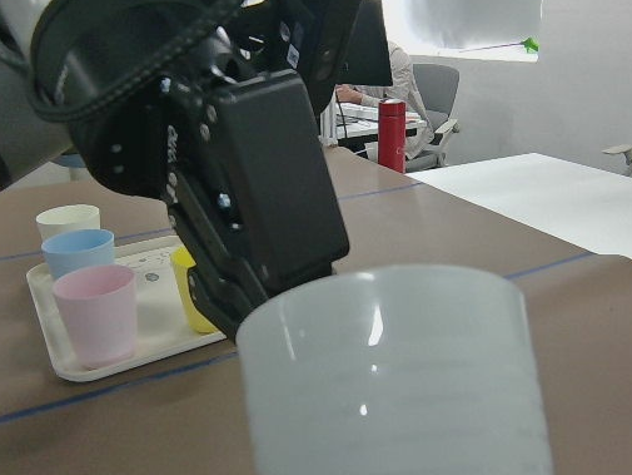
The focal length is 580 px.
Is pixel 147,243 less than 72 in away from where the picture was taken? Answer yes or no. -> yes
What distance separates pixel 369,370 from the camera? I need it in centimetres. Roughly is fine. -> 13 cm
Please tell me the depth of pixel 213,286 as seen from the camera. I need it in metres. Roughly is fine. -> 0.24 m
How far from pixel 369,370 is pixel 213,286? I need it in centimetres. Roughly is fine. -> 12 cm
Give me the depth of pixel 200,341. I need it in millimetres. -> 601 mm
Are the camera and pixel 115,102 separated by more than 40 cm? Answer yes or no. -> no
